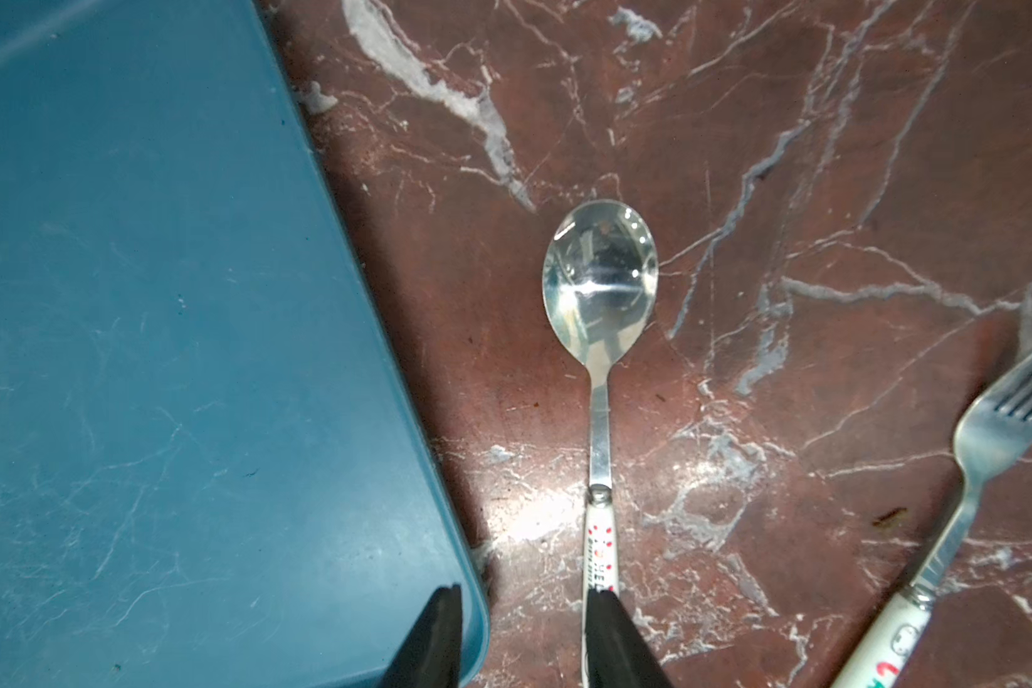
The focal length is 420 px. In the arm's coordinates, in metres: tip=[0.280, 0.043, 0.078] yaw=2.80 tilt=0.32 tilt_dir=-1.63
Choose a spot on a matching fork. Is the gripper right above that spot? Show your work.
Matching fork: pixel (988, 440)
Where the gripper would land: (540, 482)
Offset right in the image ≈ 0.151 m
Offset up in the image ≈ 0.023 m
Image right, in the arm's axes = (cos(yaw), sin(yaw)) = (cos(2.80), sin(2.80)) = (-0.942, 0.335)
Image up, in the arm's axes = (-sin(yaw), cos(yaw)) = (-0.335, -0.942)
Move = offset right × image right + offset up × image up = 0.151 × (-0.942, 0.335) + 0.023 × (-0.335, -0.942) = (-0.150, 0.029) m
New position = tip + move = (0.280, 0.043) + (-0.150, 0.029) = (0.130, 0.072) m
Distance to move = √((-0.150)² + 0.029²) = 0.153 m
Lined up (within 0.02 m)? 0.153 ≥ 0.02, so no
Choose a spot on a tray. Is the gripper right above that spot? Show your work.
Tray: pixel (198, 542)
Where the gripper would land: (540, 482)
Offset right in the image ≈ -0.140 m
Offset up in the image ≈ -0.029 m
Image right, in the arm's axes = (cos(yaw), sin(yaw)) = (cos(2.80), sin(2.80)) = (-0.942, 0.335)
Image up, in the arm's axes = (-sin(yaw), cos(yaw)) = (-0.335, -0.942)
Move = offset right × image right + offset up × image up = -0.140 × (-0.942, 0.335) + (-0.029) × (-0.335, -0.942) = (0.142, -0.020) m
New position = tip + move = (0.280, 0.043) + (0.142, -0.020) = (0.422, 0.023) m
Distance to move = √(0.142² + (-0.020)²) = 0.143 m
Lined up (within 0.02 m)? 0.143 ≥ 0.02, so no
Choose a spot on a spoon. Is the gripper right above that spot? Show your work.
Spoon: pixel (599, 264)
Where the gripper would land: (540, 482)
Offset right in the image ≈ 0.017 m
Offset up in the image ≈ 0.075 m
Image right, in the arm's axes = (cos(yaw), sin(yaw)) = (cos(2.80), sin(2.80)) = (-0.942, 0.335)
Image up, in the arm's axes = (-sin(yaw), cos(yaw)) = (-0.335, -0.942)
Move = offset right × image right + offset up × image up = 0.017 × (-0.942, 0.335) + 0.075 × (-0.335, -0.942) = (-0.041, -0.065) m
New position = tip + move = (0.280, 0.043) + (-0.041, -0.065) = (0.239, -0.022) m
Distance to move = √((-0.041)² + (-0.065)²) = 0.077 m
Lined up (within 0.02 m)? 0.077 ≥ 0.02, so no
